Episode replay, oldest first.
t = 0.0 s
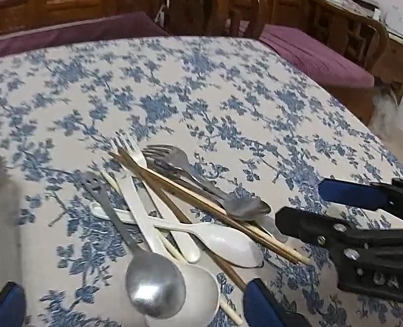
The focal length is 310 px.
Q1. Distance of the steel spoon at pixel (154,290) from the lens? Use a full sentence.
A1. The distance from the camera to the steel spoon at pixel (154,290) comes out to 20.6 cm.

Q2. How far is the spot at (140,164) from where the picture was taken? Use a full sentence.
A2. In this image, the depth of the spot at (140,164) is roughly 30.1 cm.

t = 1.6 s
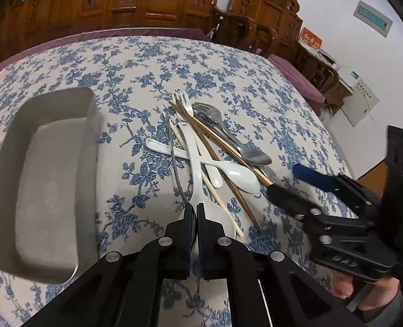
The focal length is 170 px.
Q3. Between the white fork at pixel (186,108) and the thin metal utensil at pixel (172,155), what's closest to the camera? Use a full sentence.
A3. Comparing the white fork at pixel (186,108) and the thin metal utensil at pixel (172,155), the smaller distance from the camera belongs to the thin metal utensil.

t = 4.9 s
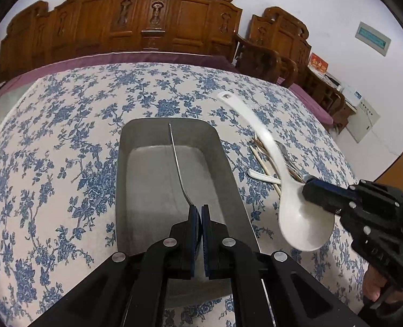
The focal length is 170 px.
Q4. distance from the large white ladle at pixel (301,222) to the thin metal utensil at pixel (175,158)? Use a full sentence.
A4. A straight line from the large white ladle at pixel (301,222) to the thin metal utensil at pixel (175,158) would be 18.3 cm long.

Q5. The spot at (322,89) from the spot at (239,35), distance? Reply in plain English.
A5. Straight-line distance, the spot at (322,89) to the spot at (239,35): 85.0 cm.

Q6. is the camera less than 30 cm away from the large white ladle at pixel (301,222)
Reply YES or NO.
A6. YES.

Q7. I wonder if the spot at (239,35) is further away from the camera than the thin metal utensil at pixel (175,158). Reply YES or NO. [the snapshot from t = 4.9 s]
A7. YES.

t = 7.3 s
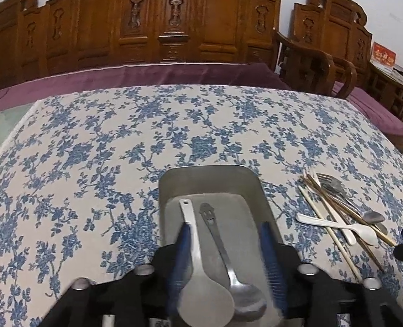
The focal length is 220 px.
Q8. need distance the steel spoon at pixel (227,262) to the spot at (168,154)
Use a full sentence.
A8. Between the steel spoon at pixel (227,262) and the spot at (168,154), the distance is 20.4 cm.

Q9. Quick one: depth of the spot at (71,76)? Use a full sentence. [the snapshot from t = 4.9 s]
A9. Relative to the camera, the spot at (71,76) sits at a depth of 33.4 cm.

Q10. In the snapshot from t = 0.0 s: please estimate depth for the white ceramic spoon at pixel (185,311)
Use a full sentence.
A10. Measured from the camera, the white ceramic spoon at pixel (185,311) is 19.9 cm away.

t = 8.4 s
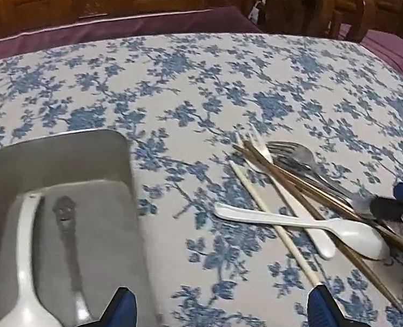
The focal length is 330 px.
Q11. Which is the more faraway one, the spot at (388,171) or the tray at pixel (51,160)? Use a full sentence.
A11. Of the spot at (388,171) and the tray at pixel (51,160), the more remote from the camera is the spot at (388,171).

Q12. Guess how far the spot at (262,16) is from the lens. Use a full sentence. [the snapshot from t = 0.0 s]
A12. The spot at (262,16) appears at a camera distance of 77.8 cm.

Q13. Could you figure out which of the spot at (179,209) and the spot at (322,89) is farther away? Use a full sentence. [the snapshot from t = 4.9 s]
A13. Of the spot at (179,209) and the spot at (322,89), the one with the larger depth is the spot at (322,89).

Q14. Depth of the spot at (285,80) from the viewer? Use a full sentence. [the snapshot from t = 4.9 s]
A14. The z-distance from the camera to the spot at (285,80) is 72.7 cm.

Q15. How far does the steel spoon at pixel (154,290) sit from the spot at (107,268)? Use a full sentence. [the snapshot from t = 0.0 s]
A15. In the real scene, the spot at (107,268) and the steel spoon at pixel (154,290) are separated by 4.2 cm, point to point.

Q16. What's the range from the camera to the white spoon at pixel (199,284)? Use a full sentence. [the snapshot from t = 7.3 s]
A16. The camera is separated from the white spoon at pixel (199,284) by 20.3 cm.

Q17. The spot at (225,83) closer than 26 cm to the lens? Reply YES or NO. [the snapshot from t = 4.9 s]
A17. NO.

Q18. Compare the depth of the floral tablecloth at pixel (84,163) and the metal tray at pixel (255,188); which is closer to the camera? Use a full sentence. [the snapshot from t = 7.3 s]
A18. Out of the floral tablecloth at pixel (84,163) and the metal tray at pixel (255,188), closest to the camera is the metal tray.

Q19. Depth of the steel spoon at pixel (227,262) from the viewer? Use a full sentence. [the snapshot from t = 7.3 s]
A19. The range from the camera to the steel spoon at pixel (227,262) is 23.3 cm.

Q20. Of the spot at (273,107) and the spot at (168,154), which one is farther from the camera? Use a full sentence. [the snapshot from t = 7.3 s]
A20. Between the spot at (168,154) and the spot at (273,107), the greater distance from the camera belongs to the spot at (273,107).

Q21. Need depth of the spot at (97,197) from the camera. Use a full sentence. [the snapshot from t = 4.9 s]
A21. As far as I can tell, the spot at (97,197) is 17.4 cm from the camera.

